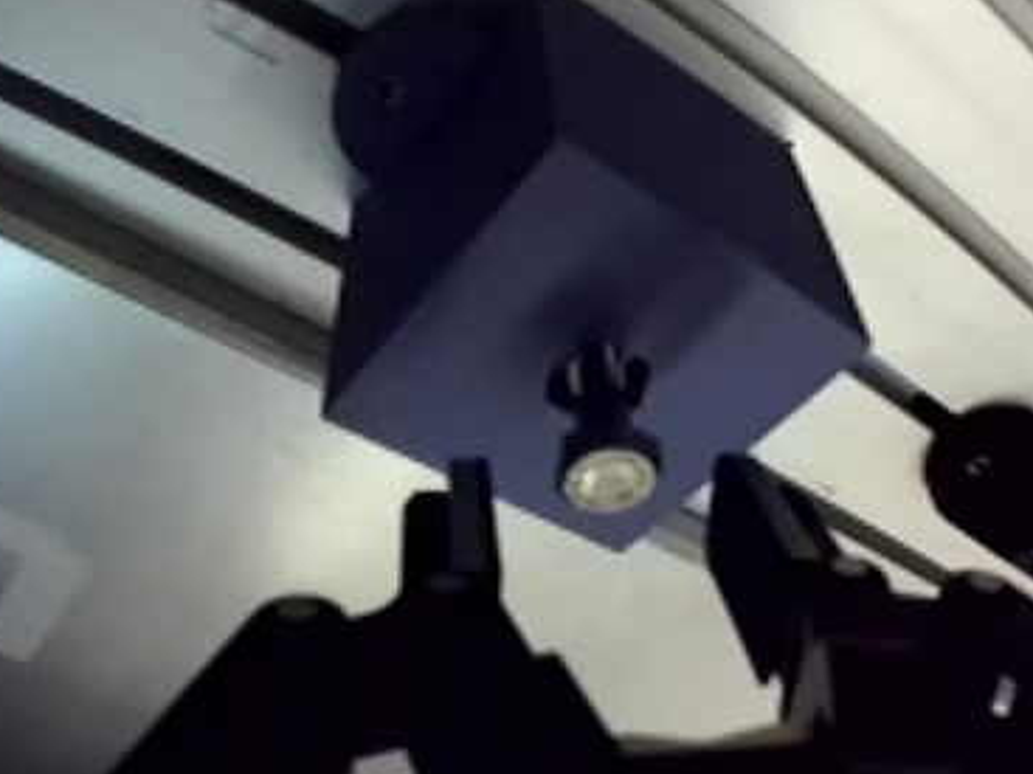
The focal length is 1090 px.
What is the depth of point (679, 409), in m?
0.200
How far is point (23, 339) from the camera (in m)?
0.270
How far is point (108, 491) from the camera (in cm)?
31.1
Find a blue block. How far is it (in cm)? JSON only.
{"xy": [586, 209], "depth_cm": 16.9}
